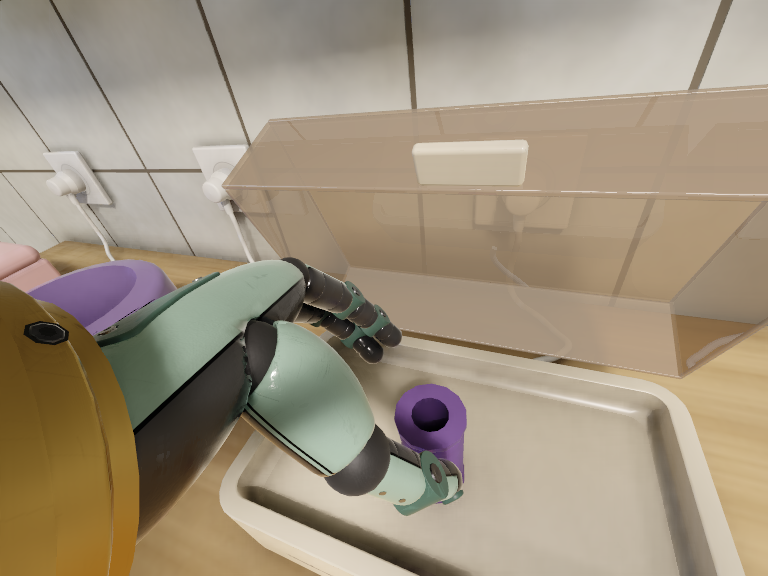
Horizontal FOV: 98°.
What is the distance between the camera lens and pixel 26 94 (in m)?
0.465

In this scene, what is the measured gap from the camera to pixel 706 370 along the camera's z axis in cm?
27.6

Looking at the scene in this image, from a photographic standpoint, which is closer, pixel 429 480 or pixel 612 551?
pixel 429 480

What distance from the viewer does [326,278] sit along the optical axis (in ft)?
0.438

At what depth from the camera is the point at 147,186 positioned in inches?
19.47

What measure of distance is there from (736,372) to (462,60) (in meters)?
0.335

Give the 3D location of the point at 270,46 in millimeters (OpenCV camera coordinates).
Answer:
(-106, -225, 310)

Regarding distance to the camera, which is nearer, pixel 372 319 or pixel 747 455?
pixel 372 319

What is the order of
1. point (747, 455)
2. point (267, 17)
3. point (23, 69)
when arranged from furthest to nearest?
1. point (23, 69)
2. point (267, 17)
3. point (747, 455)

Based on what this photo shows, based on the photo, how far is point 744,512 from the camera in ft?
0.659

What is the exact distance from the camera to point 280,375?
7.2cm

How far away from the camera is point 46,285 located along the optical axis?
323 mm

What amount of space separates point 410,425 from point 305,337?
0.341 ft

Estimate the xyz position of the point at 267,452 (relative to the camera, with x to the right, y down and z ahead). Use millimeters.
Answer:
(-77, 108, 220)

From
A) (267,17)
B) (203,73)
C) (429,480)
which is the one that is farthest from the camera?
(203,73)

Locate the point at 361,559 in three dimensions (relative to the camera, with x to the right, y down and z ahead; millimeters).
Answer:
(-11, 129, 158)

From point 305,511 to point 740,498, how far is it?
0.266m

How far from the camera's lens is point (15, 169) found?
1.945ft

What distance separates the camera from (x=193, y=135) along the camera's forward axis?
0.406 m

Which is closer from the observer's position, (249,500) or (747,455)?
(249,500)

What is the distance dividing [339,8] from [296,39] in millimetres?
50

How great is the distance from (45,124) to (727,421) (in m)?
0.855

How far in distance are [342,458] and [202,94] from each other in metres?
0.427
